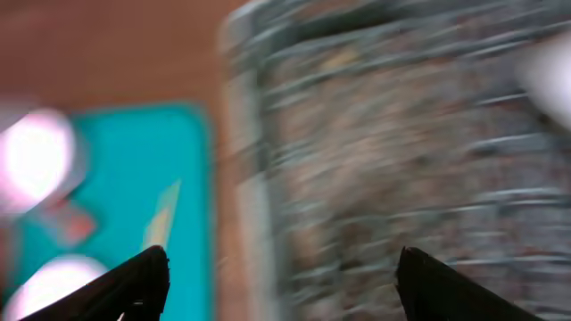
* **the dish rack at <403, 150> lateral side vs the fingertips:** right
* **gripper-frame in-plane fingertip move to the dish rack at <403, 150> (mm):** 127 to the right, 48 down
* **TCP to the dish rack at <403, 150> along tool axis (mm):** 213
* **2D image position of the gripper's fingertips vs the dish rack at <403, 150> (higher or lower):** lower
